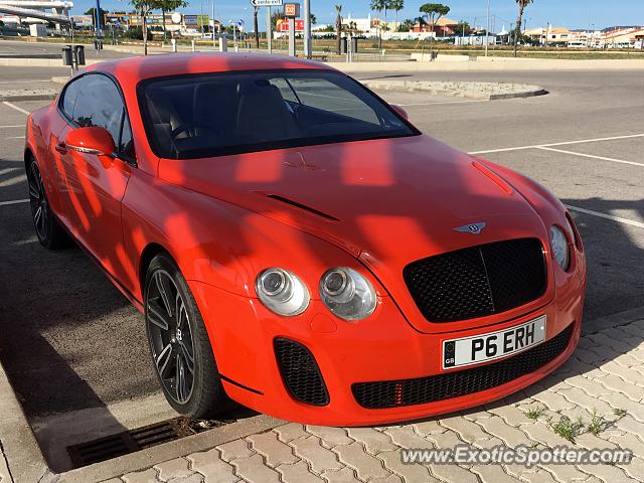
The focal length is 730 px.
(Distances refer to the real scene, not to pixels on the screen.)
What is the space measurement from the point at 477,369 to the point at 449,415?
374mm

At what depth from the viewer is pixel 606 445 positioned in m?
2.98

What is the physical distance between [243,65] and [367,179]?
151 cm

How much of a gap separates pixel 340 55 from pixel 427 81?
960 inches

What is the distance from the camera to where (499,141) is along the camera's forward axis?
11656mm

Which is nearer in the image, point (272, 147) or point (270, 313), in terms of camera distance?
point (270, 313)

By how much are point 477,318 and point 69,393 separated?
2078 millimetres

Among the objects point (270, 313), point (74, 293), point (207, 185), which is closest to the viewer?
point (270, 313)

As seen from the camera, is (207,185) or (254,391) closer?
(254,391)

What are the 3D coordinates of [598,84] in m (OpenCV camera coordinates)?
(9.35, -5.33, 24.61)

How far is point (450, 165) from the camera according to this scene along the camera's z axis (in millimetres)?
3783

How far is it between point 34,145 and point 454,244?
4051mm

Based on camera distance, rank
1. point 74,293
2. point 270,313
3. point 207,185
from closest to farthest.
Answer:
1. point 270,313
2. point 207,185
3. point 74,293

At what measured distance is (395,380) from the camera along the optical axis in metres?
2.82

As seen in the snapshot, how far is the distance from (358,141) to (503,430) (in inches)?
72.6

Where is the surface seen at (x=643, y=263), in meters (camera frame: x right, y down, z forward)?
(2.41, 0.16, 5.45)

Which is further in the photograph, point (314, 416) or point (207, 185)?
point (207, 185)

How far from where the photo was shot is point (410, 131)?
4527mm

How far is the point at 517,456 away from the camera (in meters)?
2.91

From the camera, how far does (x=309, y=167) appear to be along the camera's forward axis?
3627 millimetres

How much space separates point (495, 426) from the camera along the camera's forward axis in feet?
10.3

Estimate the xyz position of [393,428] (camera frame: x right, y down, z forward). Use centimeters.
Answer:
(31, 80, 312)

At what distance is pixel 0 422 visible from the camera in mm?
3025
